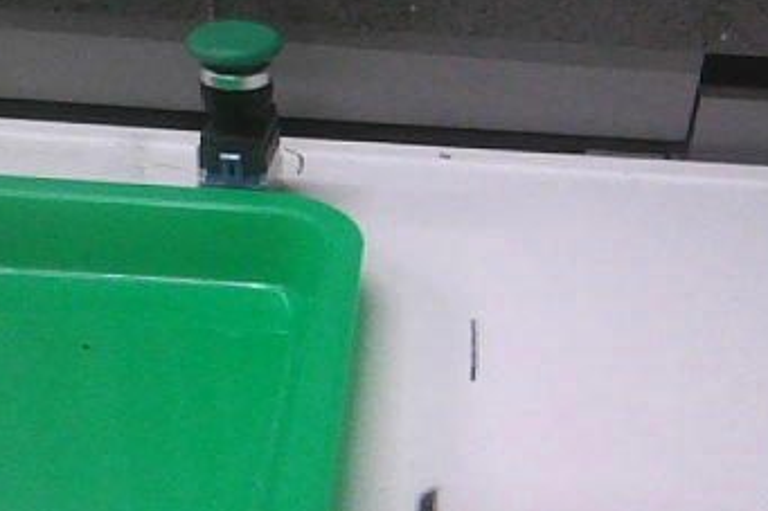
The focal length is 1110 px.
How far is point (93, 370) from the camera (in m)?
0.376
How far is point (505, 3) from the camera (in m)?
0.491
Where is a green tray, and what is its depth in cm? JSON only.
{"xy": [7, 426], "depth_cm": 35.1}
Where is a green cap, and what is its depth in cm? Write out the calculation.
Pixel: (224, 43)
Edge pixels: (188, 47), (282, 47)
Size in the image = 282 − 188 = 94 px
True size ≈ 3.7 cm
Distance = focal length × true size / size in the image = 1110 × 3.7 / 94 = 43.7 cm
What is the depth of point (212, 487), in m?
0.332
